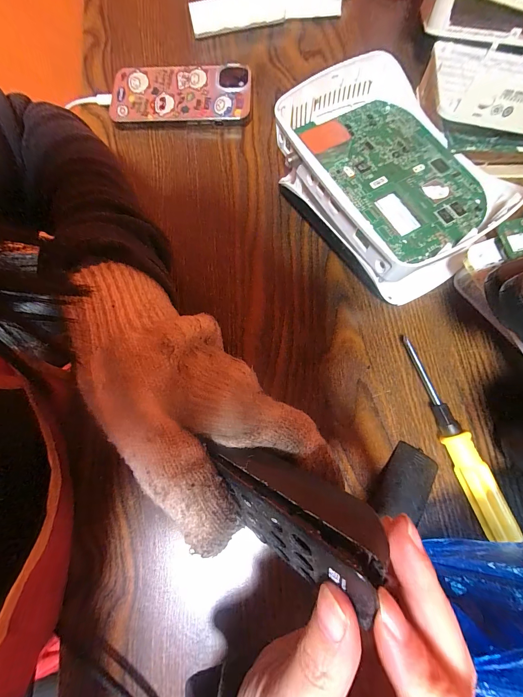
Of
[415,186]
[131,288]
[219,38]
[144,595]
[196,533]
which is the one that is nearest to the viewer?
[196,533]

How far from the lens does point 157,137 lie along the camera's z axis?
311 mm

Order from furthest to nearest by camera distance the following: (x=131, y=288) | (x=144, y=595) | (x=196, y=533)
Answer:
(x=144, y=595) → (x=131, y=288) → (x=196, y=533)

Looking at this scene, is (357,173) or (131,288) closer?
(131,288)

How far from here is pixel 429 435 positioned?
214mm

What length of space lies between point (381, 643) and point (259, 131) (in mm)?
384

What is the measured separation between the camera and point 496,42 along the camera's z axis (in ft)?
0.86

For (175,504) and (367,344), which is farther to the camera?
(367,344)

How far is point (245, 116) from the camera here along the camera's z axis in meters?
0.31

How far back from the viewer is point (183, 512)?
3.93 inches

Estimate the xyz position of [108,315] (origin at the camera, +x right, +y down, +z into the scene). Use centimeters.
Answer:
(-7.2, -1.4, 13.4)

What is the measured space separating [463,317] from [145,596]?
334 mm

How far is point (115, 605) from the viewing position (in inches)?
7.56

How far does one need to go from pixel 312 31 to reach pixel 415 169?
9.56 inches

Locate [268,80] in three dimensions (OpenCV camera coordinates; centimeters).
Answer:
(0.8, -30.1, 33.9)

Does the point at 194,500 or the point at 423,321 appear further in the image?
the point at 423,321

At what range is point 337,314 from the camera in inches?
9.69

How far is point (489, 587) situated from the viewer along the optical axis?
0.486ft

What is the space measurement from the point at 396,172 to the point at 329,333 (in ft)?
0.47

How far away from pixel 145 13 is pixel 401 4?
1.163ft

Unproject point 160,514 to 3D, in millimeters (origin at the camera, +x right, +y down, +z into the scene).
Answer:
(-78, 131, 208)

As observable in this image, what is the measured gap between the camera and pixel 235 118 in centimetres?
30.5

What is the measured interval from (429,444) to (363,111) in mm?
291
